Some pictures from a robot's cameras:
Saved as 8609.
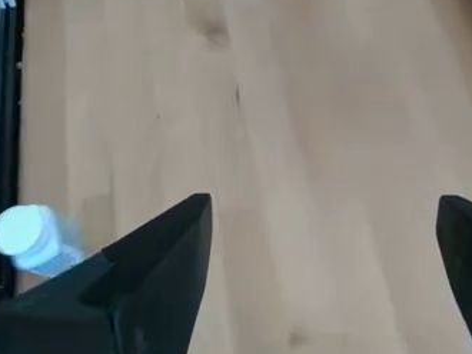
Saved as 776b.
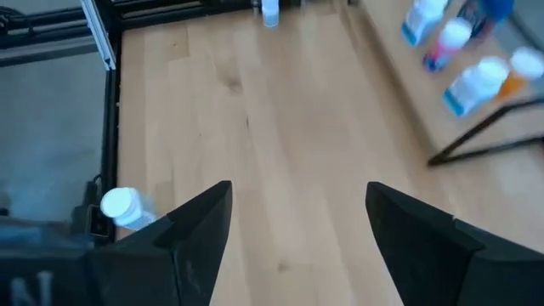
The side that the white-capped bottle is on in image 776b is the left.
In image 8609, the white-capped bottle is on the left.
